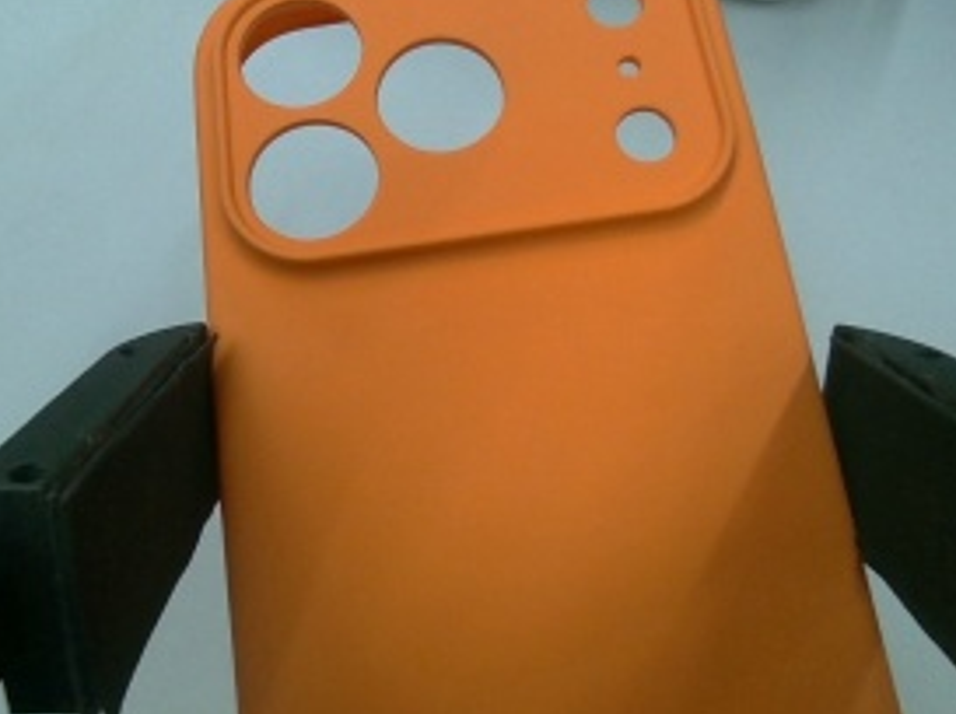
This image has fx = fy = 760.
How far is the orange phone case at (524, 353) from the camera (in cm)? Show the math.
True size: about 6.7 cm
Opposite edges: (218, 379), (801, 330)
Size in pixels = sqrt((801 - 218)^2 + (379 - 330)^2) = 585 px
Distance = focal length * true size / size in pixels = 760 * 6.7 / 585 = 8.7 cm
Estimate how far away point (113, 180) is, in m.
0.264
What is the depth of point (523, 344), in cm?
8.6
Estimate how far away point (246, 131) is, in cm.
9.3
